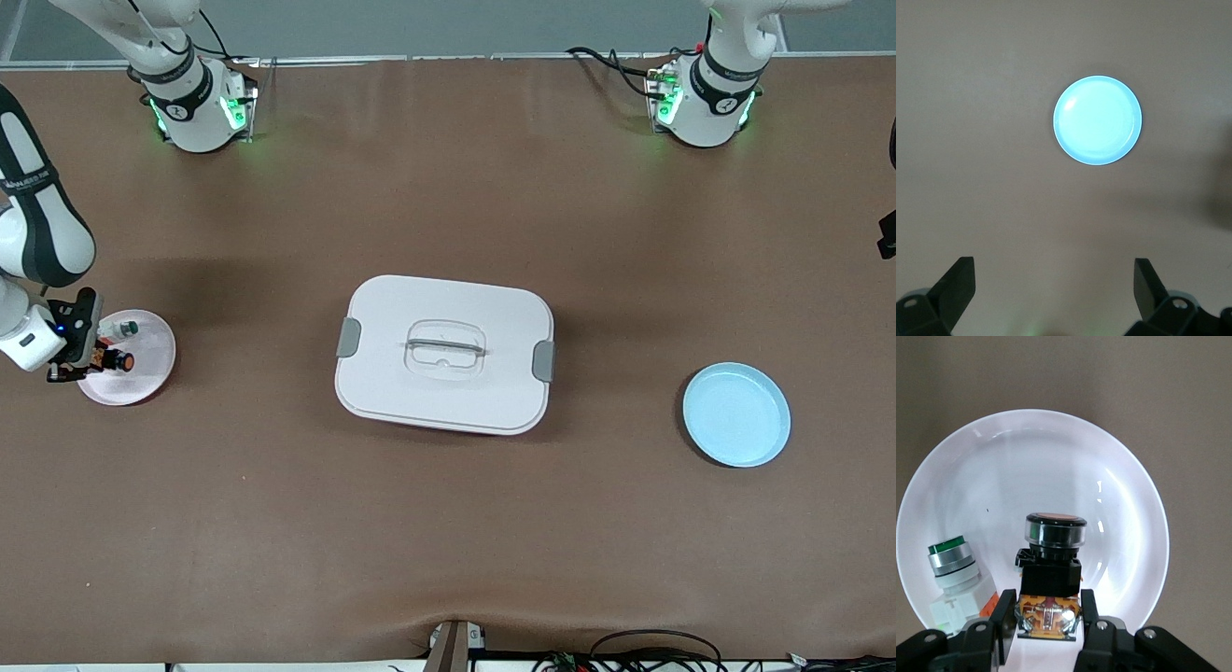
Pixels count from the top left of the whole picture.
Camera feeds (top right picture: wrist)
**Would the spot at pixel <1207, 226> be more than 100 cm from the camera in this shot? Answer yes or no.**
No.

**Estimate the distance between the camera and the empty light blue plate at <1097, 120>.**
Roughly 58.2 cm.

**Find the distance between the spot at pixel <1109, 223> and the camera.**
Roughly 62.4 cm.

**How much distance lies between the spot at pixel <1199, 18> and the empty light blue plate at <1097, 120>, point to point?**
Roughly 28.4 cm.

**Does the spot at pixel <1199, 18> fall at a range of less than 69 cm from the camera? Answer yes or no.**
Yes.

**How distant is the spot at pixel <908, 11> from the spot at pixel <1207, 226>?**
Roughly 80.7 cm.

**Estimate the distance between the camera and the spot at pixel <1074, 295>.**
Roughly 66.4 cm.

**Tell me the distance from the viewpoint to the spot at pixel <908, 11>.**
Roughly 58.9 cm.

